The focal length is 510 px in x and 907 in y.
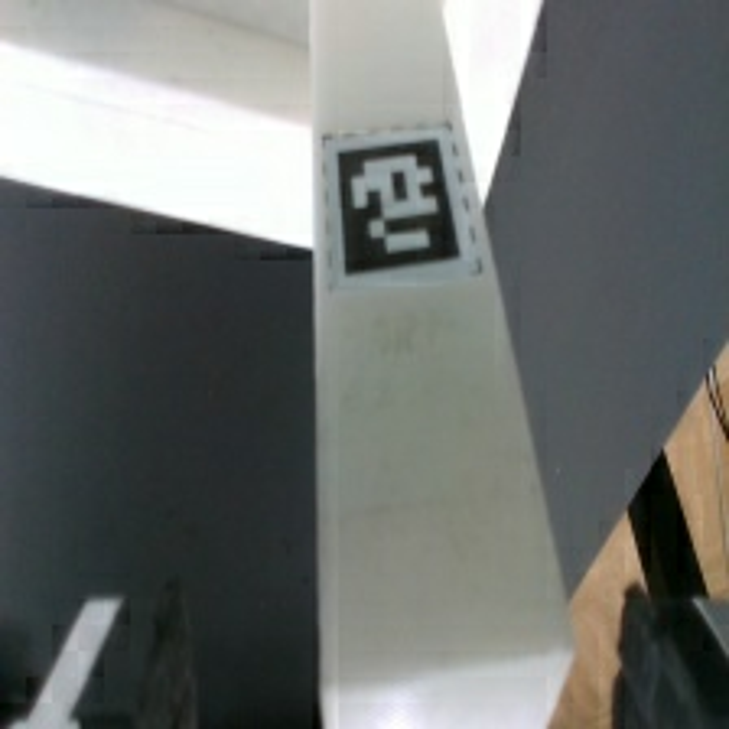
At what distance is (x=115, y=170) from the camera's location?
15.7 cm

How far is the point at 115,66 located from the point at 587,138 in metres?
0.165

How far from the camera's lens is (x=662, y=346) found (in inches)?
10.08

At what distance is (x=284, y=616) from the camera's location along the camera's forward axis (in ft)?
1.135

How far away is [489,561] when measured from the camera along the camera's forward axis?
0.215 ft

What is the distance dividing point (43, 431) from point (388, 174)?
227 millimetres

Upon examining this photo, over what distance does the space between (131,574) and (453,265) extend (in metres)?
0.288

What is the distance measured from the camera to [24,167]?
0.154 meters

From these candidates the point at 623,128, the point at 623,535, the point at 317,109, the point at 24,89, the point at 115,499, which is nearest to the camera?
the point at 317,109

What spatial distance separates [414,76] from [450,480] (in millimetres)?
59

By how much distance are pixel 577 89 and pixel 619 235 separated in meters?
0.052

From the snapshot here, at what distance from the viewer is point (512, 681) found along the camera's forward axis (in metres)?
0.062

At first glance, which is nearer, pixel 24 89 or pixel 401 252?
pixel 401 252

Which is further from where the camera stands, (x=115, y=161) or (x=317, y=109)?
(x=115, y=161)

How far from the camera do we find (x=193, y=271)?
8.45 inches

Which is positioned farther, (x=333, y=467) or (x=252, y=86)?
(x=252, y=86)

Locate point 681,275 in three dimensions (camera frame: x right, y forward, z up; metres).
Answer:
(0.143, 0.236, 0.022)

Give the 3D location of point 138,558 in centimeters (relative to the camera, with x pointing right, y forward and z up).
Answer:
(-13.7, 30.6, -6.6)

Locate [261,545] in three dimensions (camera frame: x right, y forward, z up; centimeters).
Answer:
(-6.4, 30.6, -6.3)

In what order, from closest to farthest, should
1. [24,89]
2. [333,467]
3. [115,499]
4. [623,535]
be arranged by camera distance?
1. [333,467]
2. [24,89]
3. [115,499]
4. [623,535]

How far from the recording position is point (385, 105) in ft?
0.349

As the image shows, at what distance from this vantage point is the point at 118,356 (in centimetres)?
23.3

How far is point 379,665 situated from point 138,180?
132mm
